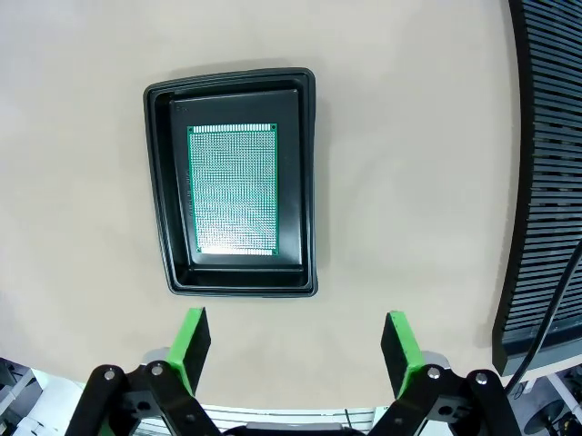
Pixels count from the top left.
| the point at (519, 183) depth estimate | 27.0 centimeters |
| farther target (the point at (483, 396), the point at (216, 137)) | the point at (216, 137) |
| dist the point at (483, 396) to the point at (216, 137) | 26.6 centimeters |
